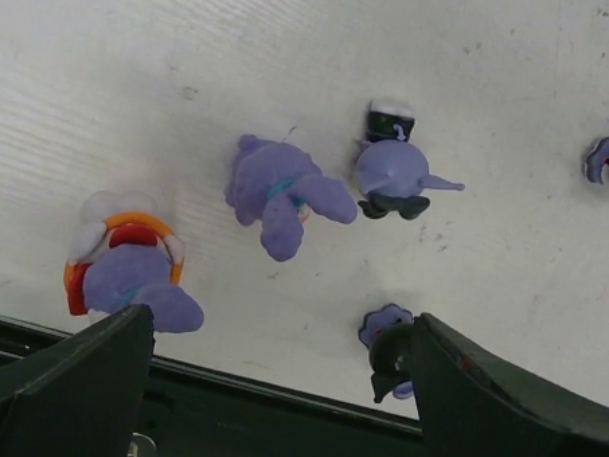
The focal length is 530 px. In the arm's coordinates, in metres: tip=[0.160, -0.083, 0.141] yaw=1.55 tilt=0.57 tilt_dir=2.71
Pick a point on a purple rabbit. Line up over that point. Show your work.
Purple rabbit: pixel (277, 182)
Going straight down, the gripper lands at: (232, 216)
Gap right in the picture ≈ 0.016 m
Gap up in the picture ≈ 0.022 m
Picture right, in the arm's axes = (cos(yaw), sin(yaw)) = (cos(1.55), sin(1.55)) = (0.021, 1.000)
Picture up, in the arm's axes = (-sin(yaw), cos(yaw)) = (-1.000, 0.021)
Move = gap right · picture right + gap up · picture up = 0.016 · (0.021, 1.000) + 0.022 · (-1.000, 0.021) = (-0.022, 0.016) m
New position = tip + move = (0.160, -0.083) + (-0.022, 0.016) = (0.138, -0.067) m
Length of the move = √((-0.022)² + 0.016²) = 0.027 m
Lined up already (within 0.02 m)? 0.027 ≥ 0.02, so no
